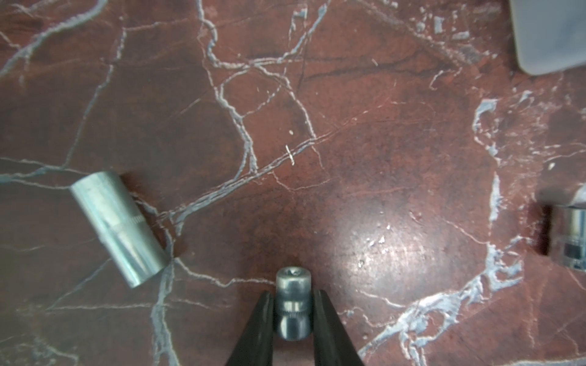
Depth to the larger socket at (118, 228), please. Answer in a sentence.
Relative to the camera, the larger socket at (118, 228) sits at a depth of 0.087 m.

Depth to the desktop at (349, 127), please. Answer in a sentence.
Relative to the camera, the desktop sits at a depth of 0.099 m.

Depth to the small steel socket at (292, 304), please. Answer in a sentence.
Relative to the camera, the small steel socket at (292, 304) sits at a depth of 0.086 m.

Roughly how long would you say the larger socket at (118, 228) is? Answer in a sentence.
At its longest, the larger socket at (118, 228) measures roughly 0.048 m.

